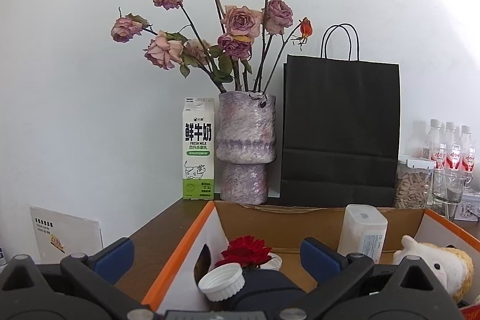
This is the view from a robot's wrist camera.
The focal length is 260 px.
Question: Which way does the white canister travel if it's shoved inward, toward the photo's middle, right or left?
Answer: Left.

Question: Is the claim 'the black paper bag seen at (340,130) is not on the left side of the photo' correct?
Answer: Yes.

Question: If a finger tracing straight across the picture must touch the white cap seen at (221,281) before the white canister, does it start from the left or right?
Answer: Left.

Question: Going from the bottom of the image toward the top, which do you get to later: the white cap seen at (221,281) or the white canister?
Answer: The white canister.

